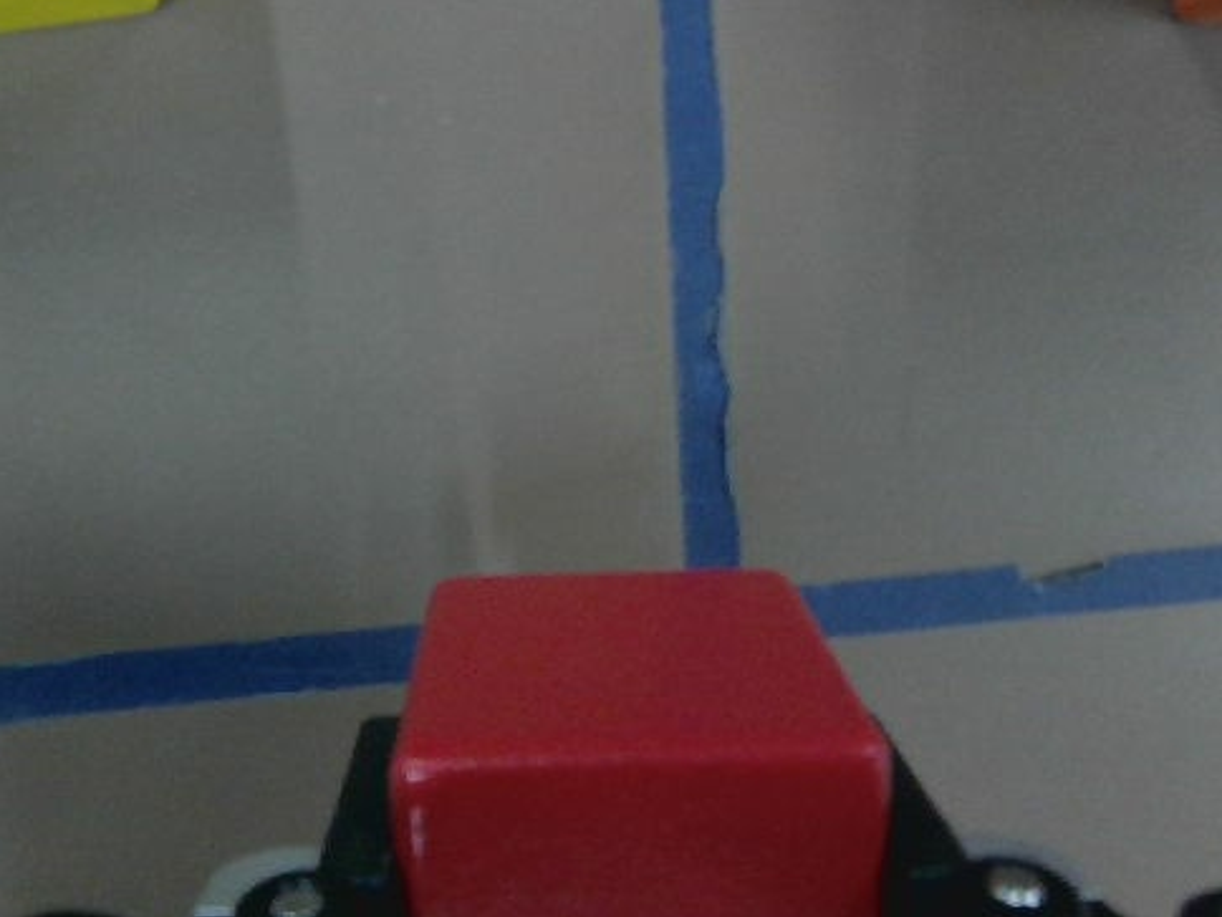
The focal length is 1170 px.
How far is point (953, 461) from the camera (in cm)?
19.8
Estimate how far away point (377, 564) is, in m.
0.193
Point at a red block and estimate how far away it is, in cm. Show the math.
Location: (645, 759)
Edges: (395, 766), (887, 766)
Span in pixels = 887 − 395 = 492 px
True span ≈ 4.9 cm
Depth = focal length × true span ÷ span in pixels = 1170 × 4.9 ÷ 492 = 11.7 cm
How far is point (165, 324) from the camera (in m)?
0.186
